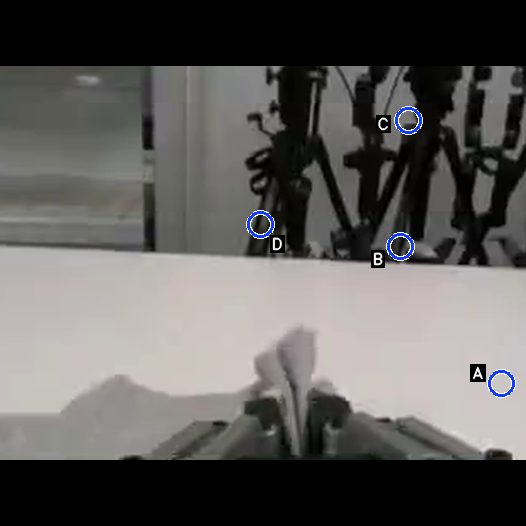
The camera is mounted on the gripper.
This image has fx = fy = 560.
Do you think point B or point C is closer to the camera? point B
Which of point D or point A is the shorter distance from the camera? point A
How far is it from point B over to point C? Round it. 0.49 m
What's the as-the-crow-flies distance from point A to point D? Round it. 0.74 m
